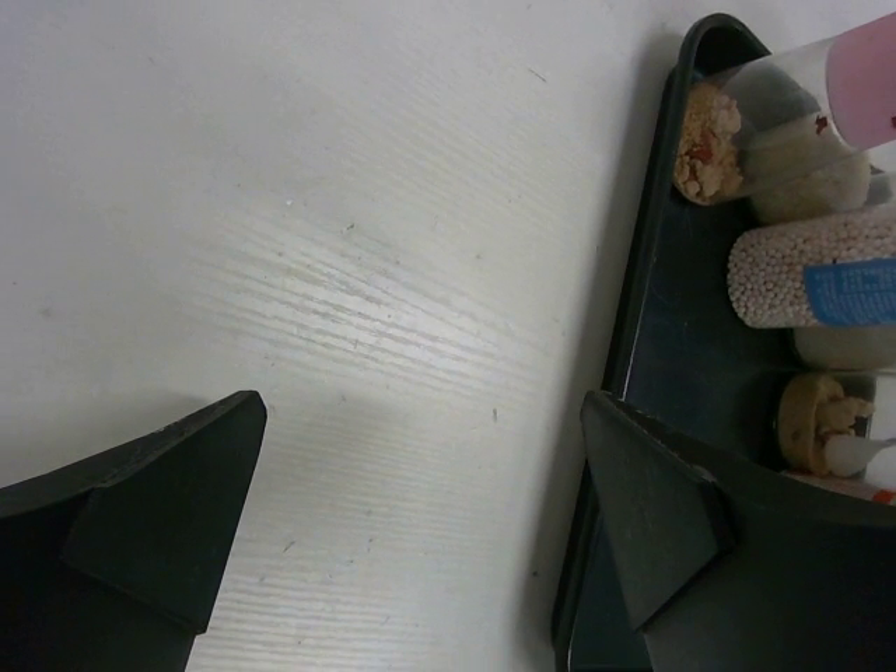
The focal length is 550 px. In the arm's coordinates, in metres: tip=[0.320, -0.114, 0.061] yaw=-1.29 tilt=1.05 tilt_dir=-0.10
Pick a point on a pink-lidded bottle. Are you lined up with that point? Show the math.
Pink-lidded bottle: at (786, 115)
Going straight down, the gripper lands at: (347, 398)
Gap right in the image ≈ 0.174 m
Gap up in the image ≈ 0.119 m
Image right, in the arm's axes = (cos(yaw), sin(yaw)) = (cos(-1.29), sin(-1.29)) = (0.277, -0.961)
Image up, in the arm's axes = (-sin(yaw), cos(yaw)) = (0.961, 0.277)
Move = gap right × image right + gap up × image up = 0.174 × (0.277, -0.961) + 0.119 × (0.961, 0.277) = (0.163, -0.134) m
Goal = tip + move = (0.320, -0.114) + (0.163, -0.134) = (0.483, -0.248) m
Length of the move = √(0.163² + (-0.134)²) = 0.211 m
Lined up (within 0.02 m)? 0.211 ≥ 0.02, so no
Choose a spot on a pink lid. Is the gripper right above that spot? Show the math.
Pink lid: at (863, 52)
Going straight down, the gripper lands at: (347, 398)
Gap right in the image ≈ 0.170 m
Gap up in the image ≈ 0.130 m
Image right, in the arm's axes = (cos(yaw), sin(yaw)) = (cos(-1.29), sin(-1.29)) = (0.277, -0.961)
Image up, in the arm's axes = (-sin(yaw), cos(yaw)) = (0.961, 0.277)
Move = gap right × image right + gap up × image up = 0.170 × (0.277, -0.961) + 0.130 × (0.961, 0.277) = (0.172, -0.127) m
Goal = tip + move = (0.320, -0.114) + (0.172, -0.127) = (0.492, -0.241) m
Length of the move = √(0.172² + (-0.127)²) = 0.214 m
Lined up (within 0.02 m)? 0.214 ≥ 0.02, so no
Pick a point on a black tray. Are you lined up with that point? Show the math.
Black tray: at (686, 363)
Going straight down, the gripper lands at: (347, 398)
Gap right in the image ≈ 0.191 m
Gap up in the image ≈ 0.014 m
Image right, in the arm's axes = (cos(yaw), sin(yaw)) = (cos(-1.29), sin(-1.29)) = (0.277, -0.961)
Image up, in the arm's axes = (-sin(yaw), cos(yaw)) = (0.961, 0.277)
Move = gap right × image right + gap up × image up = 0.191 × (0.277, -0.961) + 0.014 × (0.961, 0.277) = (0.066, -0.180) m
Goal = tip + move = (0.320, -0.114) + (0.066, -0.180) = (0.386, -0.294) m
Length of the move = √(0.066² + (-0.180)²) = 0.192 m
Lined up (within 0.02 m)? 0.192 ≥ 0.02, so no
